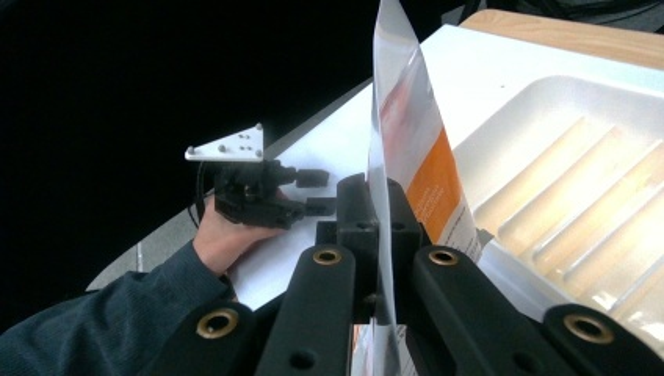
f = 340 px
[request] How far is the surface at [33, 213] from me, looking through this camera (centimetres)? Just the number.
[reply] 95.3
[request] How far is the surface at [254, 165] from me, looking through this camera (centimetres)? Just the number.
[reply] 35.8
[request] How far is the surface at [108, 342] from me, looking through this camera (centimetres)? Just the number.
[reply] 36.5
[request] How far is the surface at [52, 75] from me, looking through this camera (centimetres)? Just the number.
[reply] 79.5
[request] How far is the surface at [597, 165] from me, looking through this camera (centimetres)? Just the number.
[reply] 26.2
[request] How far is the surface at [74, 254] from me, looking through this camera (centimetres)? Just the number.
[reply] 109.6
